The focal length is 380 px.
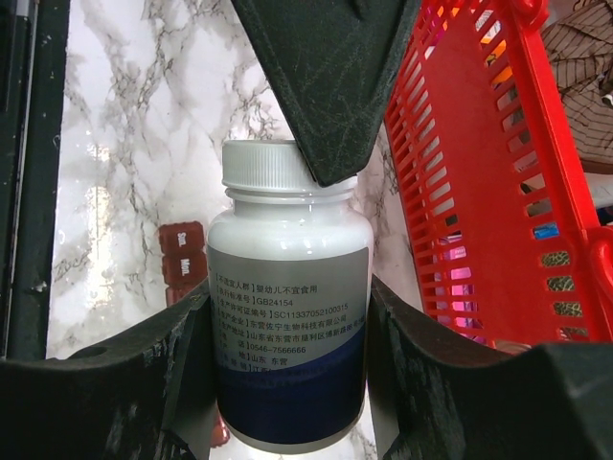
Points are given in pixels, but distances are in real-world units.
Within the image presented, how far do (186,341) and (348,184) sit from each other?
0.057 m

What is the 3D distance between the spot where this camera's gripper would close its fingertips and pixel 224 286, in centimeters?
5.1

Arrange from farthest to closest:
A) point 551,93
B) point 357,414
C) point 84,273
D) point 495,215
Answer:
1. point 84,273
2. point 495,215
3. point 551,93
4. point 357,414

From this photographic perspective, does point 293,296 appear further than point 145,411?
Yes

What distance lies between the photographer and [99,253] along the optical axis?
0.350 metres

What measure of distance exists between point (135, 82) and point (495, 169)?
0.362 metres

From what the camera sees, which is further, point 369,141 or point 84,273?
point 84,273

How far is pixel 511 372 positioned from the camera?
0.042m

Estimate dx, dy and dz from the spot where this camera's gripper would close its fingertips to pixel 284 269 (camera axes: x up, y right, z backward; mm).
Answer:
(10, 0, 57)

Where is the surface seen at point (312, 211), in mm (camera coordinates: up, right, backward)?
(5, 1, -96)

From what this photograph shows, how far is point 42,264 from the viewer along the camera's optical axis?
1.124 feet

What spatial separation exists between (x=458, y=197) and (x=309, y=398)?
26.5 centimetres

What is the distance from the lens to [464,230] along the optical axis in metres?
0.320

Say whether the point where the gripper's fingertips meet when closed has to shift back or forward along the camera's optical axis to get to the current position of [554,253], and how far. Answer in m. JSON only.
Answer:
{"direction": "forward", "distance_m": 0.083}

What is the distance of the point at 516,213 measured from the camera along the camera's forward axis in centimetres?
25.6

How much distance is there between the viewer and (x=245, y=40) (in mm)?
443

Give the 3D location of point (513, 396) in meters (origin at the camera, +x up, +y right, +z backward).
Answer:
(-0.019, 0.024, -0.043)

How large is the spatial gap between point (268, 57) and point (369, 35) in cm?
2.2

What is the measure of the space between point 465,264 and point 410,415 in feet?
0.897

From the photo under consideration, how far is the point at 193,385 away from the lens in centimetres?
10.0

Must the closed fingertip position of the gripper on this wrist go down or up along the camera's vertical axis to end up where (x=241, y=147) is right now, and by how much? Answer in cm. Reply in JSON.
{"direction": "up", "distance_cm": 4.1}

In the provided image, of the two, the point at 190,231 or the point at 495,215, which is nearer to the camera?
the point at 495,215

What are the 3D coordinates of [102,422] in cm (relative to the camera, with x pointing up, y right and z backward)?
(-2.9, -3.2, -5.8)

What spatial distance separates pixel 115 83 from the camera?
1.283 feet

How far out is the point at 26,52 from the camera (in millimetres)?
377

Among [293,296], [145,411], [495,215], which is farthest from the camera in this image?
[495,215]

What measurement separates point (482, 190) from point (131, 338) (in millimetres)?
276
